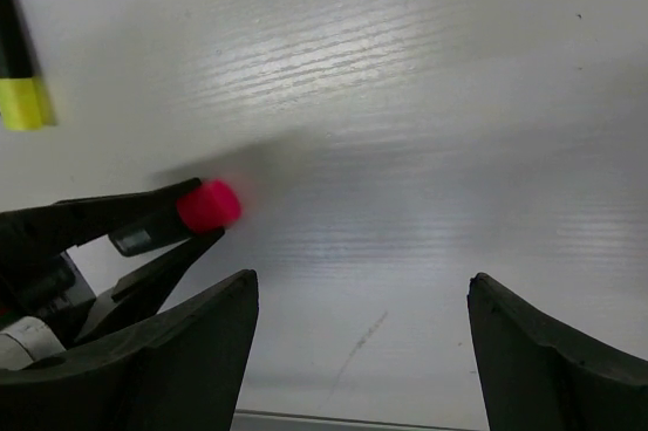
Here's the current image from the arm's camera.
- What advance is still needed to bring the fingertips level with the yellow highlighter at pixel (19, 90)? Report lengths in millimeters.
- It's 160mm.
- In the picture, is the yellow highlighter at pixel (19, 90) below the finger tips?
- No.
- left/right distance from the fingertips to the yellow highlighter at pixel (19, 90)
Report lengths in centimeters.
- Roughly 21.8cm to the left.
